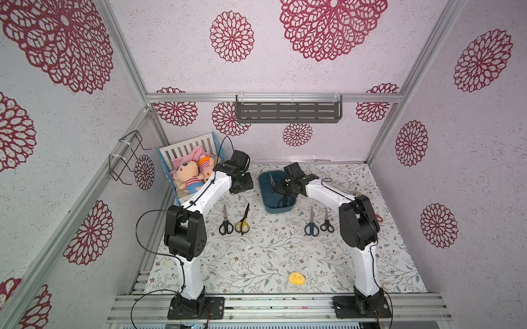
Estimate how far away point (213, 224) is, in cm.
98.0
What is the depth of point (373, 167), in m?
1.26
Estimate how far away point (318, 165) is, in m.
1.24
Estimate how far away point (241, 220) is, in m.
0.99
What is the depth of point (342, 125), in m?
1.12
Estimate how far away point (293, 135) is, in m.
1.17
